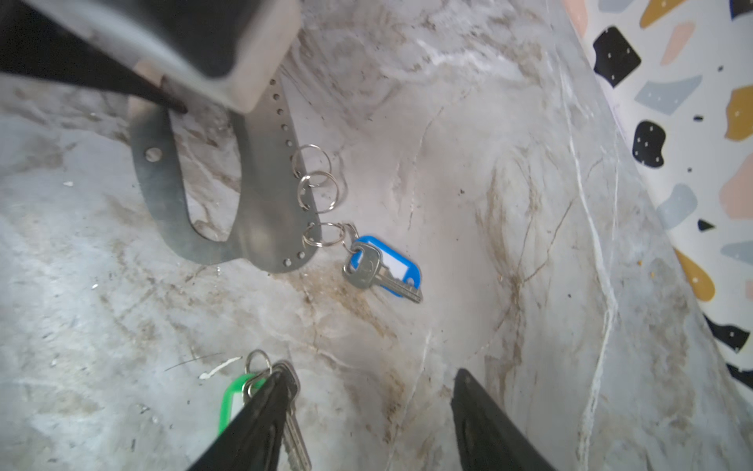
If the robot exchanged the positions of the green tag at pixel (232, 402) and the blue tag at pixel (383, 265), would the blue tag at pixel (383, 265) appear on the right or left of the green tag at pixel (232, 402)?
left
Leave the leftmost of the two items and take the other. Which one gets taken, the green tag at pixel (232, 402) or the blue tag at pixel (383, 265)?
the blue tag
